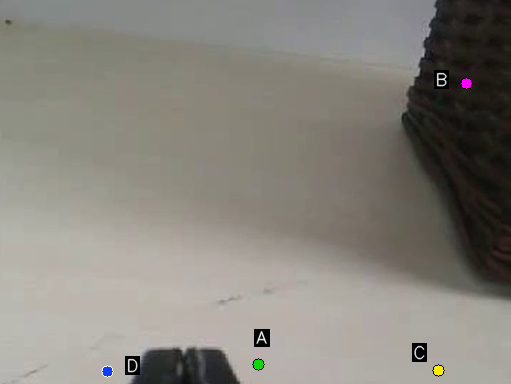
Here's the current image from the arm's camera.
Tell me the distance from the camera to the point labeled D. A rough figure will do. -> 33 cm
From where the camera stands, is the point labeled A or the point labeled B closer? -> the point labeled A
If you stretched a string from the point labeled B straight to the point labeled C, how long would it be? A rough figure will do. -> 20 cm
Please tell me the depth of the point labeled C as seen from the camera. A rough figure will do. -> 36 cm
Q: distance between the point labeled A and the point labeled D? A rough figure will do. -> 7 cm
